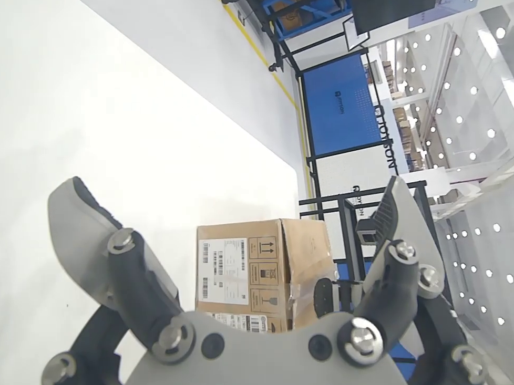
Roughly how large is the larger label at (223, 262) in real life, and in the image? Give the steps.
Physical size: about 9.8 cm
Endpoints: (223, 239), (223, 303)
Size in the image = 303 - 239 = 64 px
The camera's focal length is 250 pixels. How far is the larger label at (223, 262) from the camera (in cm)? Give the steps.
Distance = focal length * physical size / size in the image = 250 * 9.8 / 64 = 38.3 cm
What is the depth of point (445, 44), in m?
4.433
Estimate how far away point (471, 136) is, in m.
5.022
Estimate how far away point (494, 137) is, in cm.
448.6
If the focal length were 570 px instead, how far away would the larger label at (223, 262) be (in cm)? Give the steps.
Distance = focal length * physical size / size in the image = 570 * 9.8 / 64 = 87.3 cm
